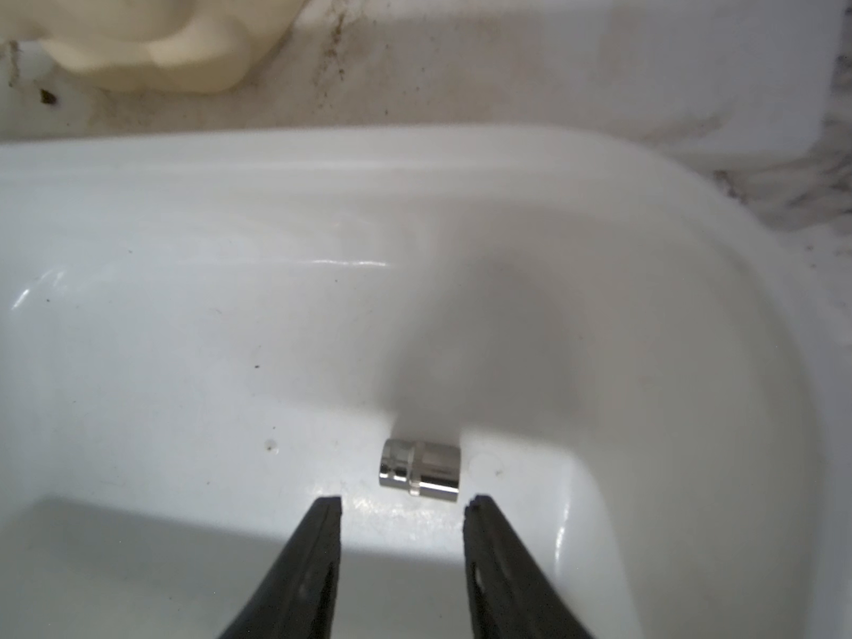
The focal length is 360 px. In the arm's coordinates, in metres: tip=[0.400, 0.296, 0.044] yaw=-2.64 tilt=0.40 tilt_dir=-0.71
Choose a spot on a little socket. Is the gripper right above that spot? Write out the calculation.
Little socket: at (420, 468)
Spot straight below the gripper: (405, 475)
Gap right in the image ≈ 0.005 m
Gap up in the image ≈ 0.003 m
Image right, in the arm's axes = (cos(yaw), sin(yaw)) = (cos(-2.64), sin(-2.64)) = (-0.877, -0.481)
Image up, in the arm's axes = (-sin(yaw), cos(yaw)) = (0.481, -0.877)
Move = gap right · image right + gap up · image up = 0.005 · (-0.877, -0.481) + 0.003 · (0.481, -0.877) = (-0.003, -0.005) m
Goal = tip + move = (0.400, 0.296) + (-0.003, -0.005) = (0.397, 0.291) m
Length of the move = √((-0.003)² + (-0.005)²) = 0.006 m
Lined up (within 0.02 m)? 0.006 < 0.02, so yes
